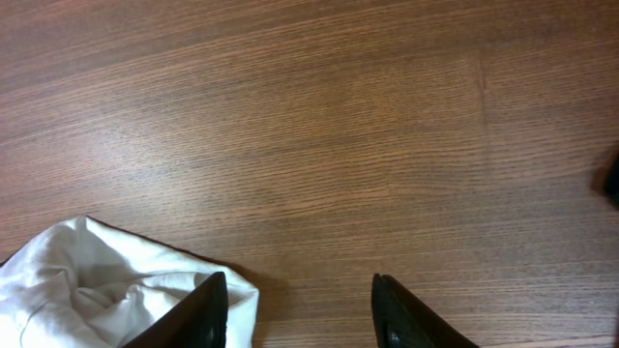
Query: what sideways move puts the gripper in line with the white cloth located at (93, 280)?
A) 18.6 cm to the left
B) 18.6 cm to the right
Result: A) 18.6 cm to the left
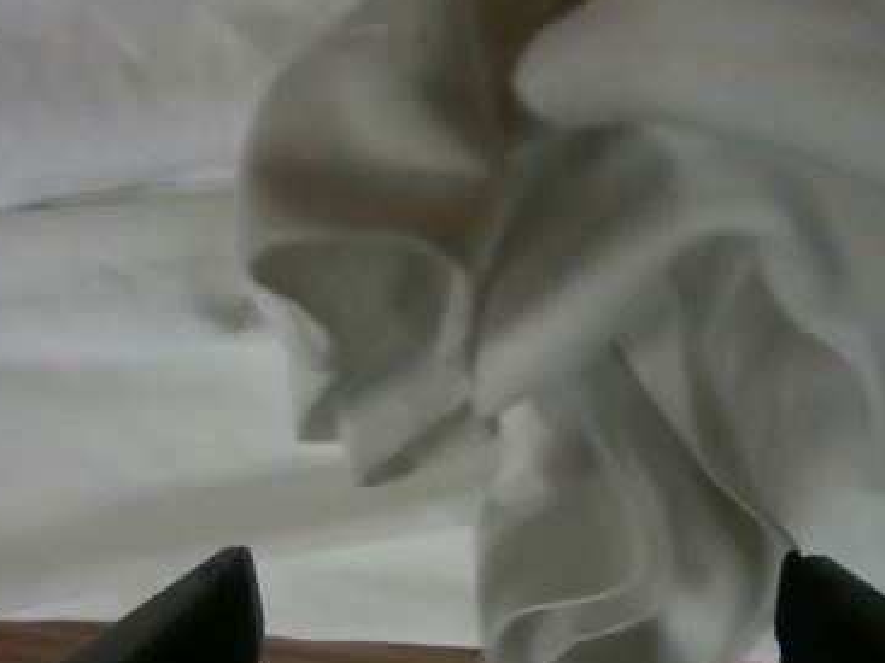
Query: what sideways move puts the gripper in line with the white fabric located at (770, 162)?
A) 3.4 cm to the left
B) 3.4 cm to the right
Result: B) 3.4 cm to the right
